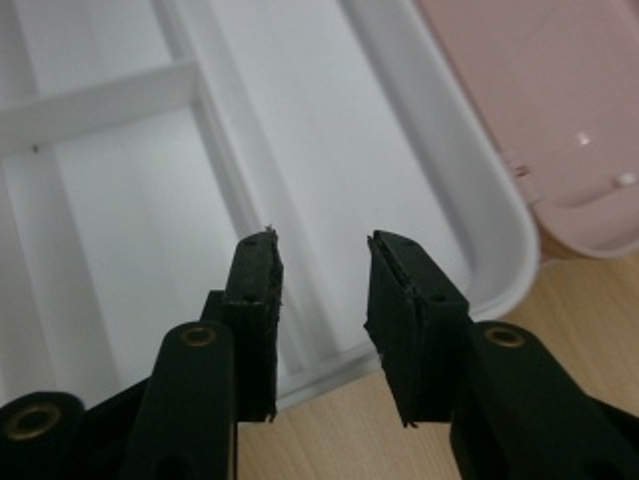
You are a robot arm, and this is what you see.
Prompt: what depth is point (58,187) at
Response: 17.2 cm

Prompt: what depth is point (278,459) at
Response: 22.5 cm

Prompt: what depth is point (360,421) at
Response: 23.7 cm

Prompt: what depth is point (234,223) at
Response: 17.9 cm

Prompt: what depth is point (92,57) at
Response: 18.9 cm

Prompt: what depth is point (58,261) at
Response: 16.5 cm

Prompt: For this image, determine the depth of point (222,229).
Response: 17.8 cm

